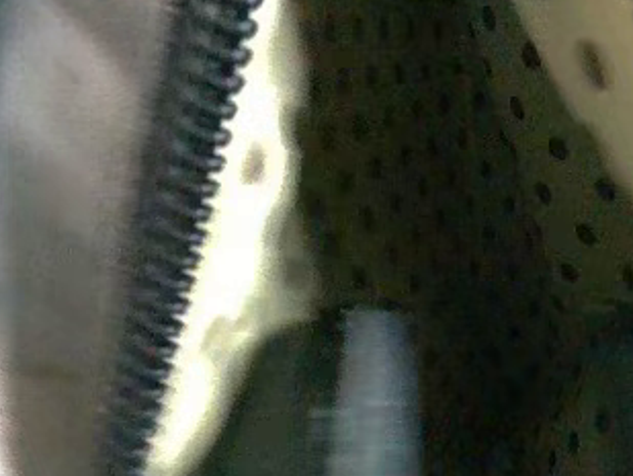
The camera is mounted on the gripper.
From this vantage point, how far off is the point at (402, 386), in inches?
Around 3 inches.
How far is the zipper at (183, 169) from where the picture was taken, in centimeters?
Around 6 centimeters.
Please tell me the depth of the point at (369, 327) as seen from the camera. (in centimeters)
Around 8 centimeters.
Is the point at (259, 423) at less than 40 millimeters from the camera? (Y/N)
N.
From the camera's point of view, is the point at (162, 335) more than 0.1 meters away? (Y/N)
N.
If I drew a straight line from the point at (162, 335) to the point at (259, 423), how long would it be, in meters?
Around 0.01 meters.
